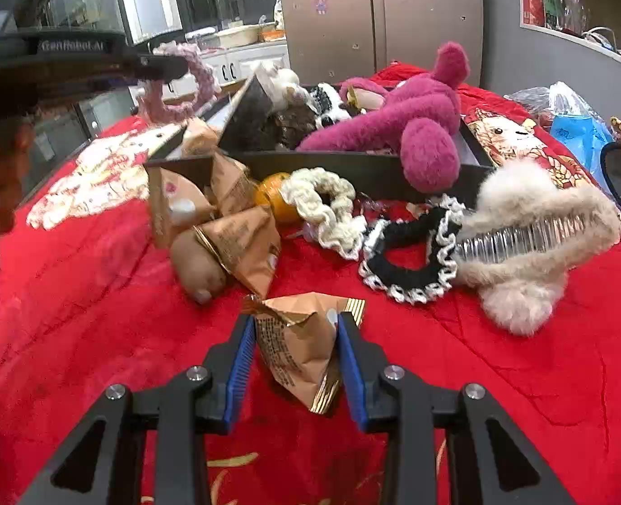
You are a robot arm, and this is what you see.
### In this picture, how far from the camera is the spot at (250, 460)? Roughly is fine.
About 10 centimeters.

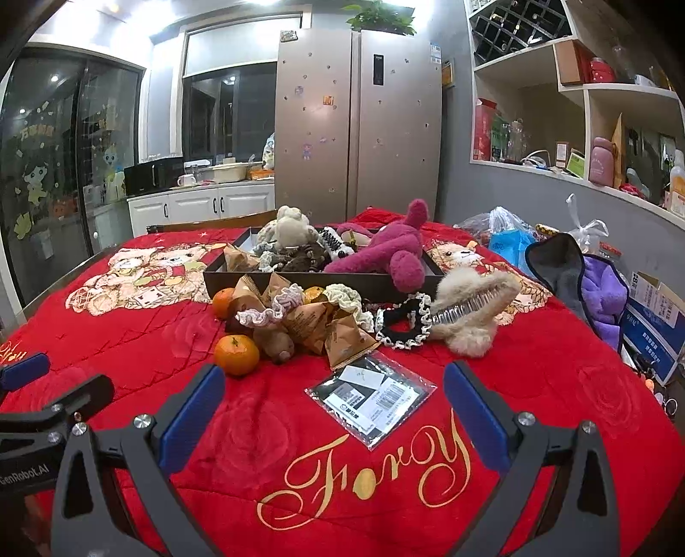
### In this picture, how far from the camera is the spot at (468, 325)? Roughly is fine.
About 24 centimeters.

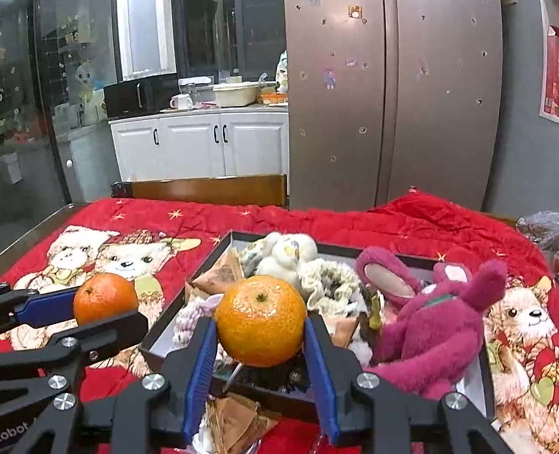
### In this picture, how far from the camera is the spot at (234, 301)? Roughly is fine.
About 12 centimeters.

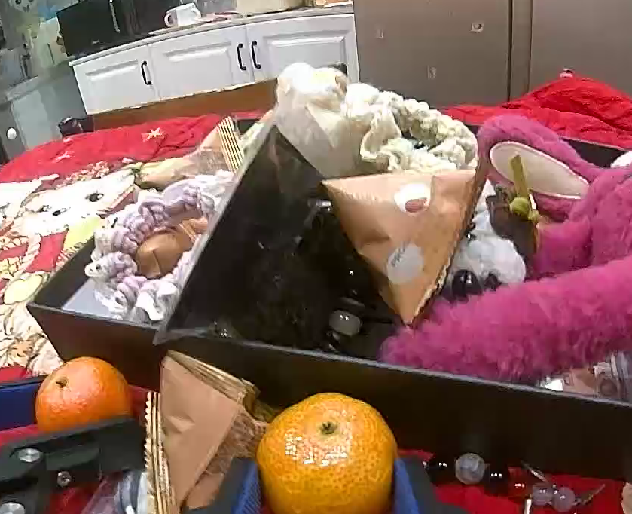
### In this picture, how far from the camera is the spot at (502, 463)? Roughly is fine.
About 13 centimeters.

